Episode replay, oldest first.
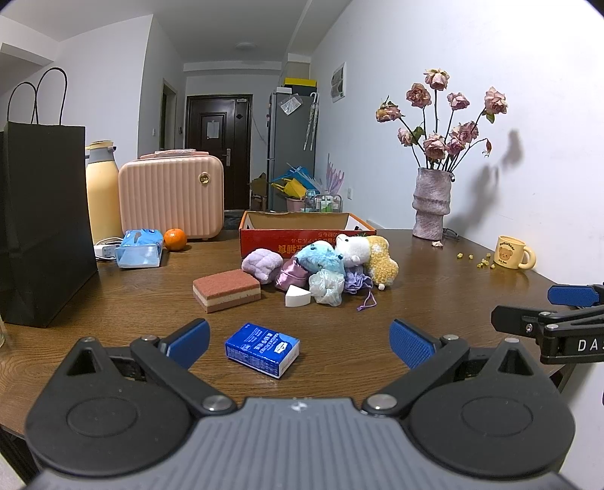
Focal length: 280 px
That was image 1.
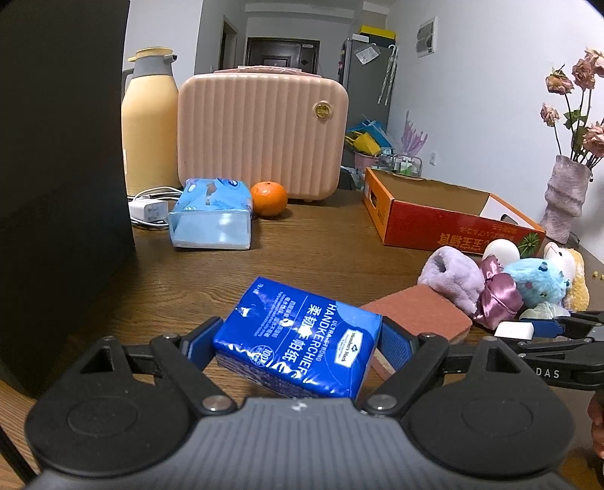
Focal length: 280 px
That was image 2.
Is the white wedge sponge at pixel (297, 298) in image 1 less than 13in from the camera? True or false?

false

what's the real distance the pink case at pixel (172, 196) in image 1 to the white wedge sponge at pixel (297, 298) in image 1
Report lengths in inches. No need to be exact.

Estimated: 19in.

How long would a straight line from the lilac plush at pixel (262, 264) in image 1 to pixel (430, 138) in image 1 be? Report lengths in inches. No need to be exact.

Straight line: 23in.

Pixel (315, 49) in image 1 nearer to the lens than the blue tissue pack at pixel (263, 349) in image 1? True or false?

false

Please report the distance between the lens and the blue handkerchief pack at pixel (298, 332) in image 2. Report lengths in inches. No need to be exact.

Approximately 5in.

